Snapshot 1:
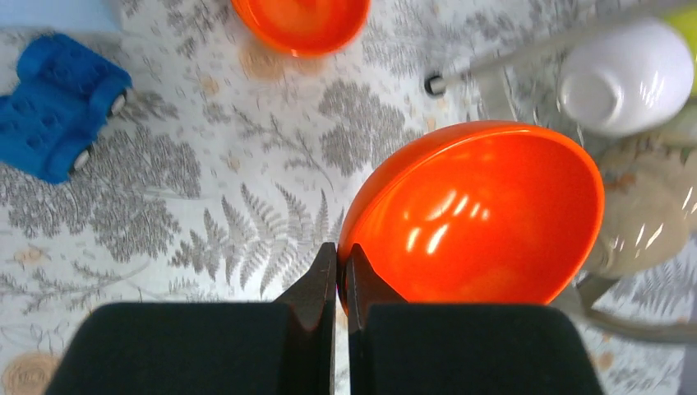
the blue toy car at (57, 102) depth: 23 centimeters
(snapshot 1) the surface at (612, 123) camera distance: 33 centimeters
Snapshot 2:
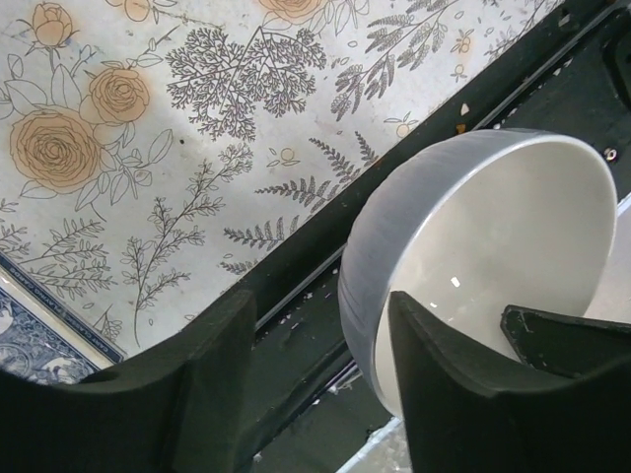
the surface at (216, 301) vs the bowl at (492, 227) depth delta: 6 centimeters
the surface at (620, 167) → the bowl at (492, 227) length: 19 centimeters
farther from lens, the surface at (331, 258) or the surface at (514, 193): the surface at (331, 258)
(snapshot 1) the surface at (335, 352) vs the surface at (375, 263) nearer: the surface at (335, 352)
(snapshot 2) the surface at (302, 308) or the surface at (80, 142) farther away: the surface at (302, 308)
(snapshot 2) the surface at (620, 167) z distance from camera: 31 centimeters
